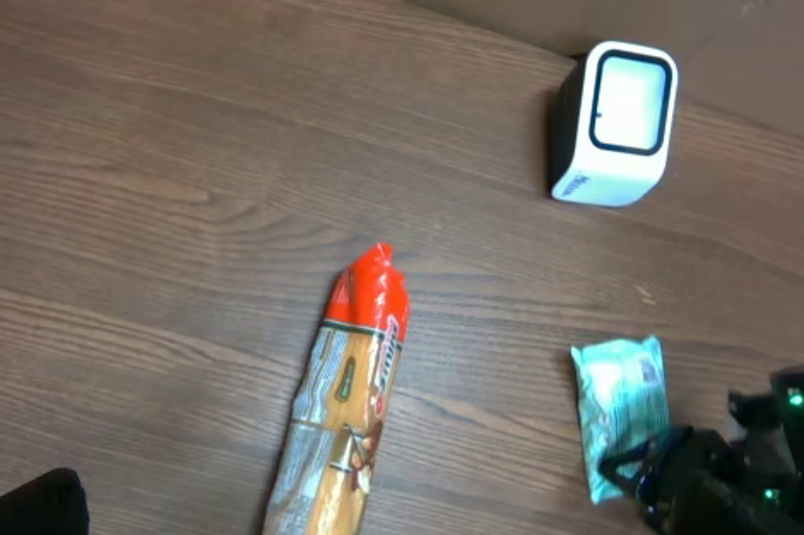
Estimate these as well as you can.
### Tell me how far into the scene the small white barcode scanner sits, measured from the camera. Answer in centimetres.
About 47.5 cm

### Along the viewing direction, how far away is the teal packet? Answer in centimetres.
About 47.9 cm

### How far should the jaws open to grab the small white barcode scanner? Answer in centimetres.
About 10.4 cm

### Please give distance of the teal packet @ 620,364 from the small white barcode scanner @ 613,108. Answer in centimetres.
About 22.1 cm

